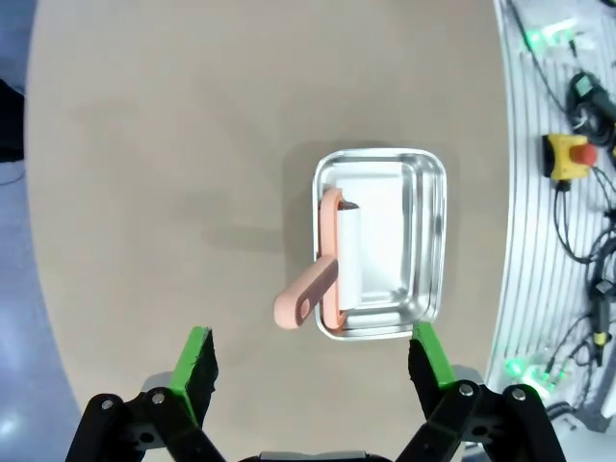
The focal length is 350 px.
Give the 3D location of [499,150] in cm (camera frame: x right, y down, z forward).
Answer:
(23.0, -10.3, 36.6)

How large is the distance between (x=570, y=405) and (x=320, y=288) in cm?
65.2

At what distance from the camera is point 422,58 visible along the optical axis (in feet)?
1.12

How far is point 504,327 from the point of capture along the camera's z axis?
1.902 ft

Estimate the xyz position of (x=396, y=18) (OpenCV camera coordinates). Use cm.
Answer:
(10.0, -24.4, 33.1)

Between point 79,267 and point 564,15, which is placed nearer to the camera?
point 79,267

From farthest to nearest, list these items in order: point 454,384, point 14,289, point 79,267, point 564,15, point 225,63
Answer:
point 14,289, point 564,15, point 79,267, point 225,63, point 454,384

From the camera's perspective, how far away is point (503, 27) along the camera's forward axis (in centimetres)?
47.2

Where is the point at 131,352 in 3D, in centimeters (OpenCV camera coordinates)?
(-22.0, 14.5, 38.5)

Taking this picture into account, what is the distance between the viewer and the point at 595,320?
0.57 metres

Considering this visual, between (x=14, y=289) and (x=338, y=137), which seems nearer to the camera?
(x=338, y=137)

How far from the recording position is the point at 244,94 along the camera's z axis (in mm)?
339

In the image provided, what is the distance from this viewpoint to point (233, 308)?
381 mm

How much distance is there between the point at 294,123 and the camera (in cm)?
34.8

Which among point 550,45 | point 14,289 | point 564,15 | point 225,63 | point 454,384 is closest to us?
point 454,384

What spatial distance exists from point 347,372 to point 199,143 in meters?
0.32

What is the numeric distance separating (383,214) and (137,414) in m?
0.32

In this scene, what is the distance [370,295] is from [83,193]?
351mm

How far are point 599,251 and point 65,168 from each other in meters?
0.94

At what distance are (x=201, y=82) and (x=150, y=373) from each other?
0.35 meters

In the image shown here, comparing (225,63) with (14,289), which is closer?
(225,63)

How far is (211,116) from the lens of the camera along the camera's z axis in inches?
13.43

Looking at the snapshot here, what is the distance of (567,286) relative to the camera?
1.888ft
